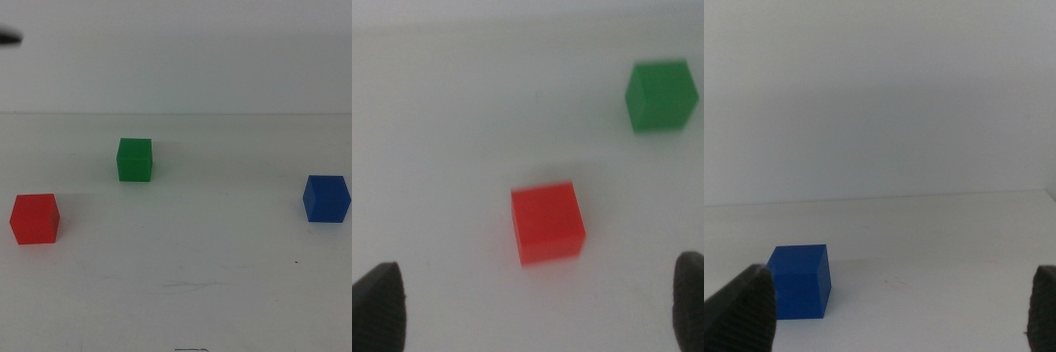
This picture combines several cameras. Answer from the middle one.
> Fingertip proximity: the green cube near (661, 95) or the red cube near (549, 224)? Tell me briefly.
Nearer: the red cube
